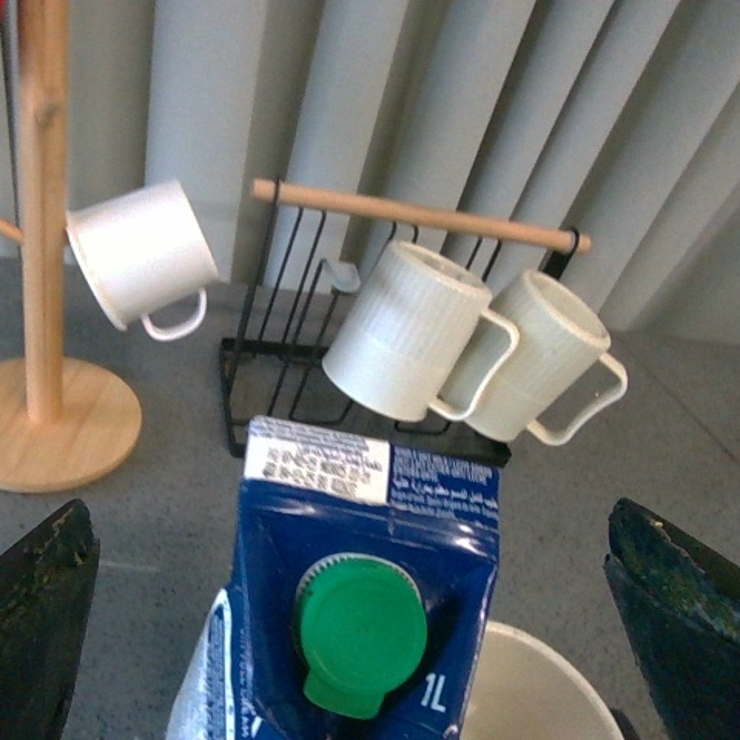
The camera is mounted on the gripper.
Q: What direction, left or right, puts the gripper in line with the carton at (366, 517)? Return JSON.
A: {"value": "right"}
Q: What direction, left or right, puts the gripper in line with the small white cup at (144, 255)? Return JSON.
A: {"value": "left"}
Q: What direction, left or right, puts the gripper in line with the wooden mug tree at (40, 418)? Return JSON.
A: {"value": "left"}
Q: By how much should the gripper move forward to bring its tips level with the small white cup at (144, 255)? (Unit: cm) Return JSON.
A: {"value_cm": 24.8}
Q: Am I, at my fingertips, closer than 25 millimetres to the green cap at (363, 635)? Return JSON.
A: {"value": false}
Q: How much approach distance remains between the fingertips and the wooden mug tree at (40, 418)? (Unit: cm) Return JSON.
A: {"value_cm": 26.0}
